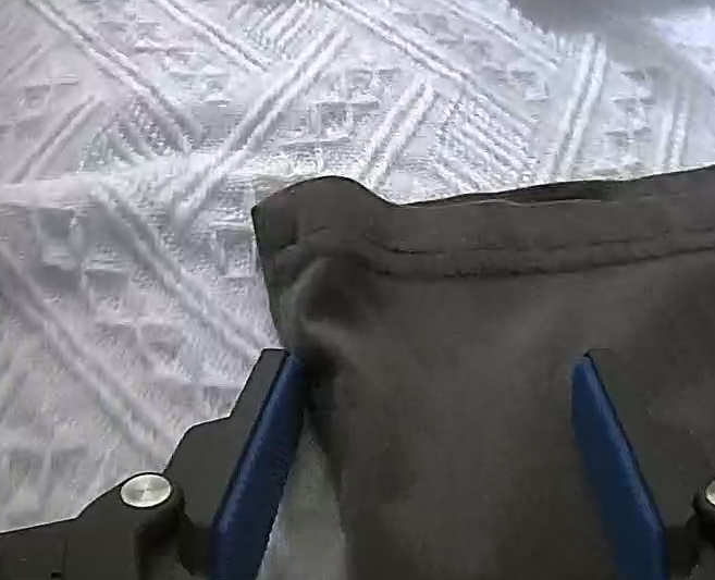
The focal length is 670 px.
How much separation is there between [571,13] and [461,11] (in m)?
0.04

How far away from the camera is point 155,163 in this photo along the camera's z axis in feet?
0.51

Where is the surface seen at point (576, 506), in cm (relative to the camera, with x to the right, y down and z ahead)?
(4.0, 4.2, 11.7)

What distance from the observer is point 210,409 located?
0.419 feet

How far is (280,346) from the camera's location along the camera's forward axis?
0.14 metres

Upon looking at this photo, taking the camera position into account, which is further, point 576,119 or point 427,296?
point 576,119

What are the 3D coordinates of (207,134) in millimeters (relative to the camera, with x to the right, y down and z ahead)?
(-38, -38, 163)

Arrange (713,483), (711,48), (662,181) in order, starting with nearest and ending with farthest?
1. (713,483)
2. (662,181)
3. (711,48)

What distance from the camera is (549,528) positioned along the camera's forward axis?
0.12m

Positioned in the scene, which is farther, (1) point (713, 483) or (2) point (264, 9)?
(2) point (264, 9)

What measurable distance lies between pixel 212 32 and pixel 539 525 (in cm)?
15.8

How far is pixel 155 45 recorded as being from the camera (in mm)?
180

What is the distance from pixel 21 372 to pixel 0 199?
4.1 centimetres

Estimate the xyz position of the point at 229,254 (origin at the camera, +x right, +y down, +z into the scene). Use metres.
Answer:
(-0.028, -0.007, 0.146)

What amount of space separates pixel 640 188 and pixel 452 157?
0.05m

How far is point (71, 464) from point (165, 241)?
0.05m

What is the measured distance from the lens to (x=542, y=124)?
0.18 meters

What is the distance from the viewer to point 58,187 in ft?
0.48

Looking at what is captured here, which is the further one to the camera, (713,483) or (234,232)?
(234,232)

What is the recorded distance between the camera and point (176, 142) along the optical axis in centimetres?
16.0

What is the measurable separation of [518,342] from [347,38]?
108 millimetres

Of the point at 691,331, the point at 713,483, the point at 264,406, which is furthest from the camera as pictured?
the point at 691,331

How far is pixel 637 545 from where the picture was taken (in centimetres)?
7.8
